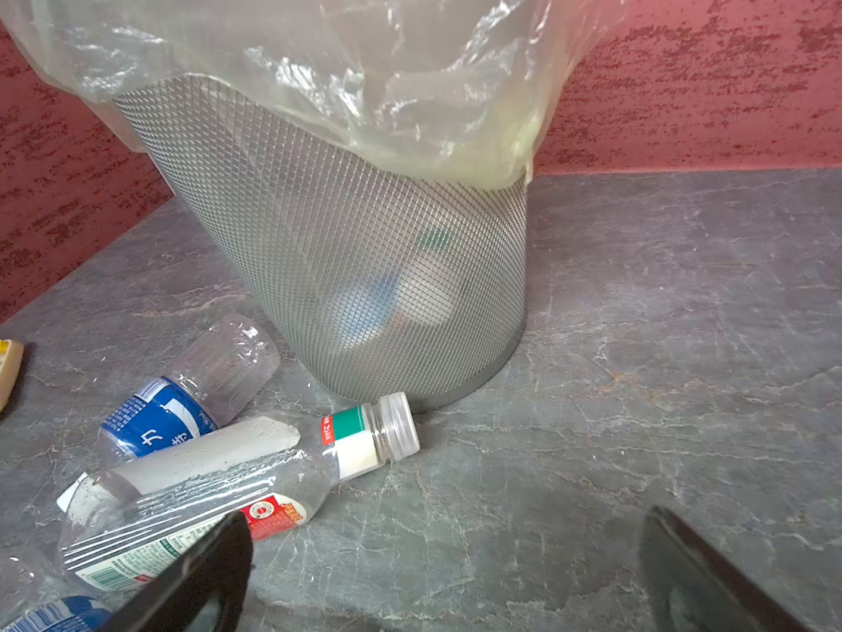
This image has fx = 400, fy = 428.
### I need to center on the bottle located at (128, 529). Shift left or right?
The bottle located at (128, 529)? left.

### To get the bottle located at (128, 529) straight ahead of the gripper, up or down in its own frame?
You'd move down.

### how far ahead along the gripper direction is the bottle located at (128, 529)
0.087 m more.

